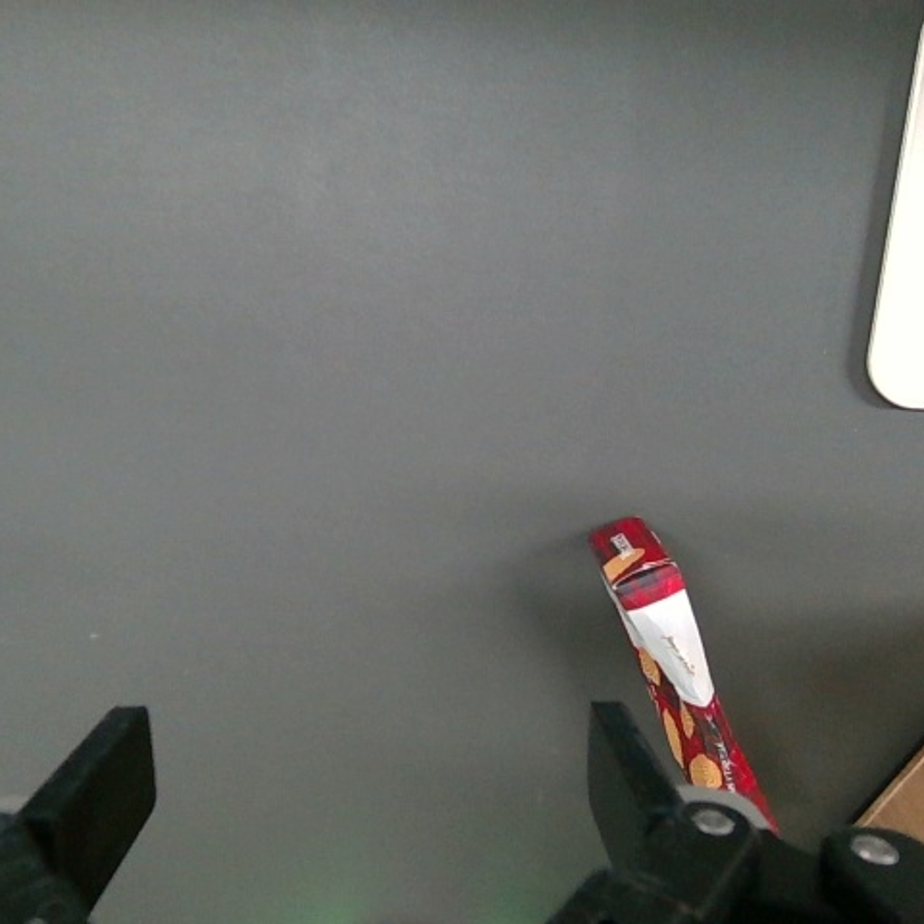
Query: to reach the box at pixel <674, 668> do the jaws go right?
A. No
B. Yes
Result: B
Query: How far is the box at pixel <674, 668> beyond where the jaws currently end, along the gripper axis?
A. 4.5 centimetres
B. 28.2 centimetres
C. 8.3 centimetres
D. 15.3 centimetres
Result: B
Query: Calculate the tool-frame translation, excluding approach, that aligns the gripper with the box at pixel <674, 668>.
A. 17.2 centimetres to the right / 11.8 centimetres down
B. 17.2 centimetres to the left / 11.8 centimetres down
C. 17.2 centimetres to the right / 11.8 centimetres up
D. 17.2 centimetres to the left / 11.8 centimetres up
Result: A
